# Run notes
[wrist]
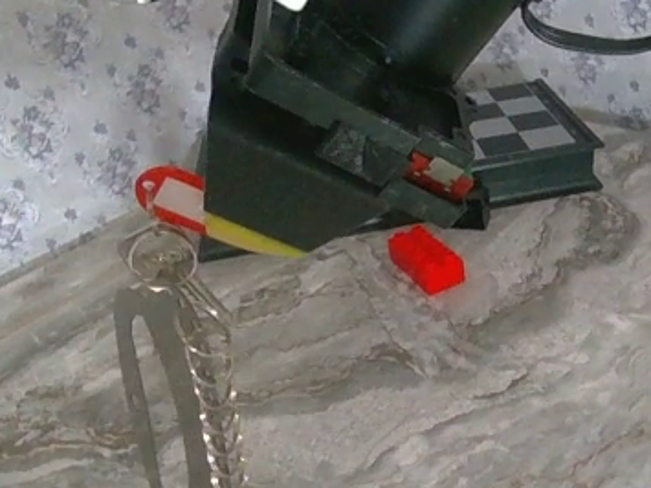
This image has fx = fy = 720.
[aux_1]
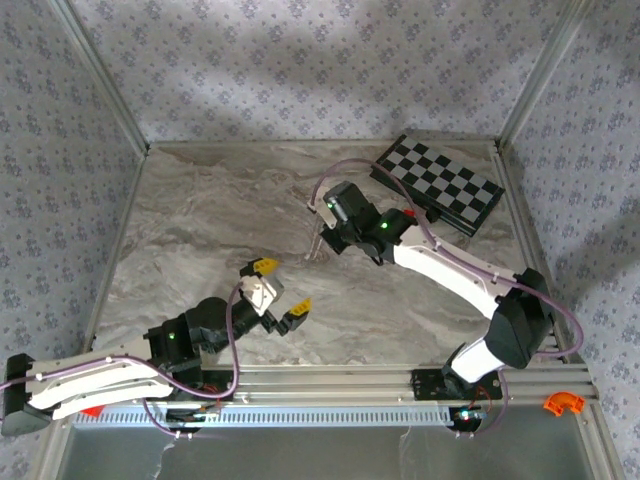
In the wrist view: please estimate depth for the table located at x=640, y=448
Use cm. Approximately 36.7 centimetres.
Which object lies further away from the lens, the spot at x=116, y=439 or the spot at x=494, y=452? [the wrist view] The spot at x=116, y=439.
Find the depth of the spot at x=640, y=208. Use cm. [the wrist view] Approximately 57.2 centimetres.
